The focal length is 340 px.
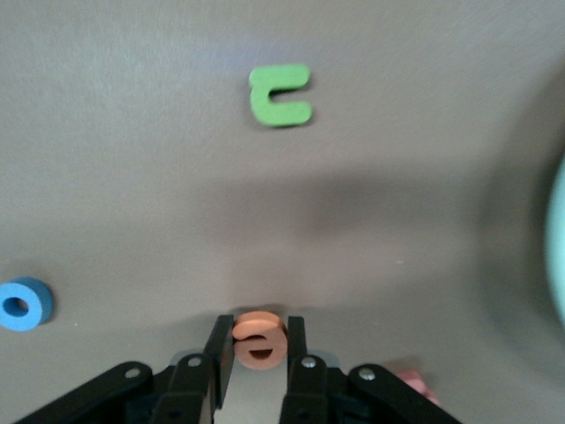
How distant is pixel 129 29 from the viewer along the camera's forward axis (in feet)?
0.464

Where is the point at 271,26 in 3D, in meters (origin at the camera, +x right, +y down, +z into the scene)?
(-0.006, -0.078, 0.142)

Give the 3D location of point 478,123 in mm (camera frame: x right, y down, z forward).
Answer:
(86, -40, 151)

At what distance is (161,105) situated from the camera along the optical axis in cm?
14.8

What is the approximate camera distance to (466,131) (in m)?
0.151

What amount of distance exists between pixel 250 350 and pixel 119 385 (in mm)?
70

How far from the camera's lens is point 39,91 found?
0.480ft

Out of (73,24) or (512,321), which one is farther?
(512,321)

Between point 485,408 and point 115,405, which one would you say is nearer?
point 115,405

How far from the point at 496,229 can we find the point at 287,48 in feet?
0.416

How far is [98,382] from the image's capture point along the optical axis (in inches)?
4.17

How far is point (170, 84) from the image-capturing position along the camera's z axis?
0.146 m

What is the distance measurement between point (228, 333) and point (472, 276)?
0.120m

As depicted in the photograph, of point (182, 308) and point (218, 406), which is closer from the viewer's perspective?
point (218, 406)

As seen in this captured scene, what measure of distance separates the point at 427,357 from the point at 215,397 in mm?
112

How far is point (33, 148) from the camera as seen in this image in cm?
15.1

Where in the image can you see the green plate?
[558,238]

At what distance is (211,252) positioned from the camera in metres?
0.163
